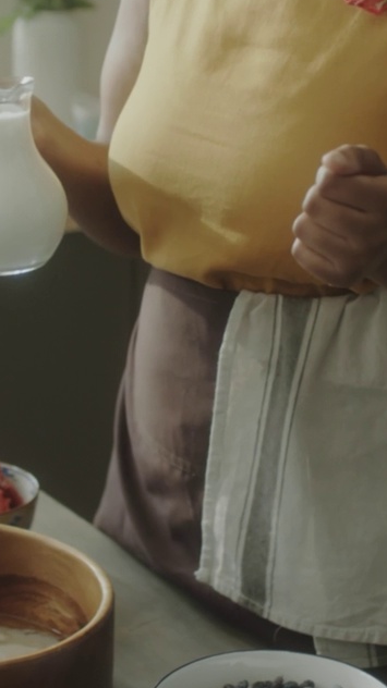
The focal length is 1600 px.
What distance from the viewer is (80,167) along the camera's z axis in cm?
162

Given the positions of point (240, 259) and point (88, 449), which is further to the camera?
point (88, 449)

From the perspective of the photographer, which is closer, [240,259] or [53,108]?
[240,259]

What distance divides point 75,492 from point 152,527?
1.24 metres

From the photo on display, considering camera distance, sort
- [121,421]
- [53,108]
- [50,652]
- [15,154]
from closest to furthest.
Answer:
[50,652] → [15,154] → [121,421] → [53,108]

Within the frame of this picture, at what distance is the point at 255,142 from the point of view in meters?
1.41

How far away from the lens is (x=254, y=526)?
4.83 feet

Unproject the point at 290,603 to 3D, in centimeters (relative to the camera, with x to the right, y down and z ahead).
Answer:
(9, 23, 146)

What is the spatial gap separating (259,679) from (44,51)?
1.88 m

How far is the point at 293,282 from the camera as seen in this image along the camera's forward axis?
1439mm

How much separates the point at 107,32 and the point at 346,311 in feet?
6.02

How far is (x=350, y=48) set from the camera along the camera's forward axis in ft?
4.50

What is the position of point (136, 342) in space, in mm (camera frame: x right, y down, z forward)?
(-59, -2, 1658)

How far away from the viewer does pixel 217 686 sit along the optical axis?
113 centimetres

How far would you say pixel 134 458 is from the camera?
64.5 inches

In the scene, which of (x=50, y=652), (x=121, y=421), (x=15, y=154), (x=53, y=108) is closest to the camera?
(x=50, y=652)

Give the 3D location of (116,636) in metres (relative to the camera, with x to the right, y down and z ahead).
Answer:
(-0.06, 0.24, 1.33)

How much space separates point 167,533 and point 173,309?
0.73ft

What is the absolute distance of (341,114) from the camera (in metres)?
1.37

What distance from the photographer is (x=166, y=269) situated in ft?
5.04

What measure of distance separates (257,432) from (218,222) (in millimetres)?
194

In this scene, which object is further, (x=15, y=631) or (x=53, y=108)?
(x=53, y=108)

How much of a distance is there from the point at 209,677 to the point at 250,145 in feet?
1.63
